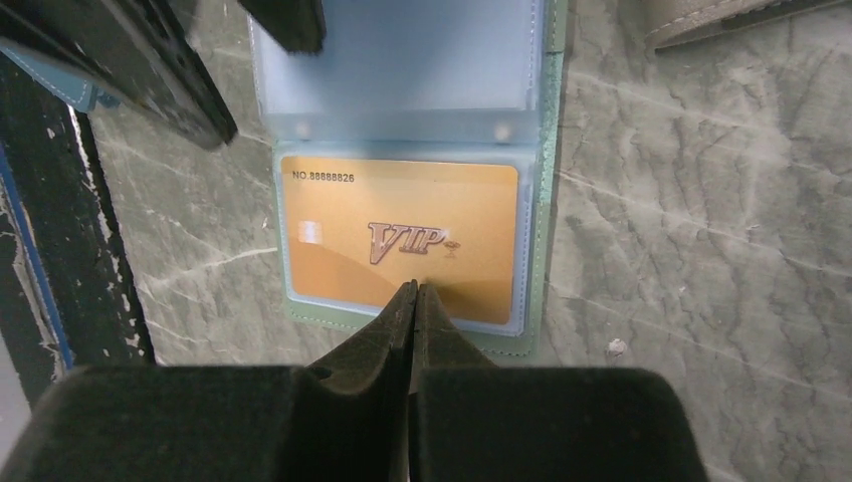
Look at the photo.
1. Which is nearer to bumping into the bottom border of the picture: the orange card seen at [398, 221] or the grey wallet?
The orange card.
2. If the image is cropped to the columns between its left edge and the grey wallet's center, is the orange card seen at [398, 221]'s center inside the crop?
Yes.
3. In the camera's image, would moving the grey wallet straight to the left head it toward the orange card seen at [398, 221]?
Yes.
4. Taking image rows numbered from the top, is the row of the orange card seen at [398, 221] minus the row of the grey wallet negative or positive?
Positive.
